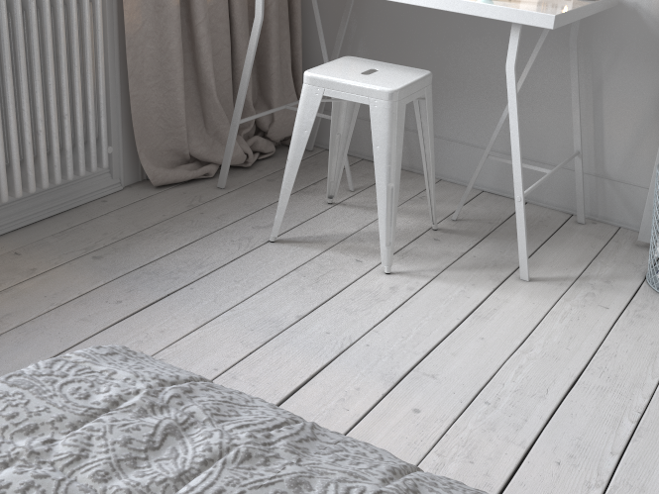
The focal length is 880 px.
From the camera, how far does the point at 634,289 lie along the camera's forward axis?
257 centimetres

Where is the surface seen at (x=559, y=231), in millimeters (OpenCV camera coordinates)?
(781, -54, 2947)

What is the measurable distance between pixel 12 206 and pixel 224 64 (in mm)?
879

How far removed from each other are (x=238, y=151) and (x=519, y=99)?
3.36 feet

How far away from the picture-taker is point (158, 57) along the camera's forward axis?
290 centimetres

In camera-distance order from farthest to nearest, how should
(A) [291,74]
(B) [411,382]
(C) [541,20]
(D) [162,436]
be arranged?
1. (A) [291,74]
2. (C) [541,20]
3. (B) [411,382]
4. (D) [162,436]

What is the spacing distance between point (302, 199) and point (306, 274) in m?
0.58

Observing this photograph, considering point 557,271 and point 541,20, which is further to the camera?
point 557,271

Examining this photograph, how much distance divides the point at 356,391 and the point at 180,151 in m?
1.41

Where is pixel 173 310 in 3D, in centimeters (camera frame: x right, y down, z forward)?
(-40, 16, 229)

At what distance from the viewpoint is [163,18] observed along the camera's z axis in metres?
2.84

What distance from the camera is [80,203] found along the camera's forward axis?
9.46 feet

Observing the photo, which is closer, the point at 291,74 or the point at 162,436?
the point at 162,436

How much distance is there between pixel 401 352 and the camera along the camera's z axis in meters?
2.17

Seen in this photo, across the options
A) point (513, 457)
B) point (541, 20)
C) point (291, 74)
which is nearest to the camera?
point (513, 457)

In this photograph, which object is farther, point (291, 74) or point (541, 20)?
point (291, 74)

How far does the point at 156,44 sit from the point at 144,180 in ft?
1.63

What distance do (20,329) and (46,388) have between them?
52.0 inches

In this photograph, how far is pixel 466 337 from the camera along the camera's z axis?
226cm

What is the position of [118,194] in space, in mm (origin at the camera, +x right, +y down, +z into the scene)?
(-705, -176, 2989)

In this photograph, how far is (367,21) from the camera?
330 centimetres

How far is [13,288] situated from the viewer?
2.35 m

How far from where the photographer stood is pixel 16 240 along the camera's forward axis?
262 centimetres
